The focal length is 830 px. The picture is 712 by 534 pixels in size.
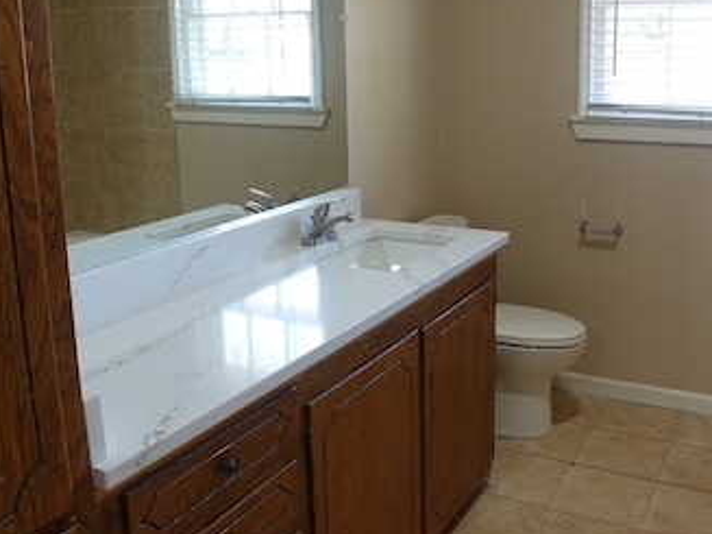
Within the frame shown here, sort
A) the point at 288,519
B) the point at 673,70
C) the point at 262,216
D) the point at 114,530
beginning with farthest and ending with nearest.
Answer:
the point at 673,70
the point at 262,216
the point at 288,519
the point at 114,530

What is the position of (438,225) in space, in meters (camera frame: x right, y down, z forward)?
(0.31, -0.16, 3.10)

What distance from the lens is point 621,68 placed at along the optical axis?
124 inches

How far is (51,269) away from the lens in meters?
1.15

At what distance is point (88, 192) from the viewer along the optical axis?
76.2 inches

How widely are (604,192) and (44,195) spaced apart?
2598 mm

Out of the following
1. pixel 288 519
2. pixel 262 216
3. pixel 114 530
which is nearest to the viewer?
pixel 114 530

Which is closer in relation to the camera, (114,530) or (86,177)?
(114,530)

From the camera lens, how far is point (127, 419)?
4.76 feet

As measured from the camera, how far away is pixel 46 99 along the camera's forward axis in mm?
1108

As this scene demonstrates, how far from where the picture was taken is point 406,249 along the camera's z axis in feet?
8.72

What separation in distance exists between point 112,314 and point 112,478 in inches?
29.1

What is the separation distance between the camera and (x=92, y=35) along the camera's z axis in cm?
191

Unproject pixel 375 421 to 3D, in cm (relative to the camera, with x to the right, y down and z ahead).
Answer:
(5, 37, 205)

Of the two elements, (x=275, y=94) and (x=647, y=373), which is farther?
(x=647, y=373)

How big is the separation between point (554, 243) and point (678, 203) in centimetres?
54

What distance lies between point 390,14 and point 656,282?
1.51m

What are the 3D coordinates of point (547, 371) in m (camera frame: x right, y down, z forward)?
(0.72, 0.39, 3.08)

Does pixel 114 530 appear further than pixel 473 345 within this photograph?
No

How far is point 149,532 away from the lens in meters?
1.41

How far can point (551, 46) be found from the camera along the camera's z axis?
10.6ft

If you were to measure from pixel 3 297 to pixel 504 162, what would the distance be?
2670 mm

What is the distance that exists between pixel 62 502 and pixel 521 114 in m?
2.60
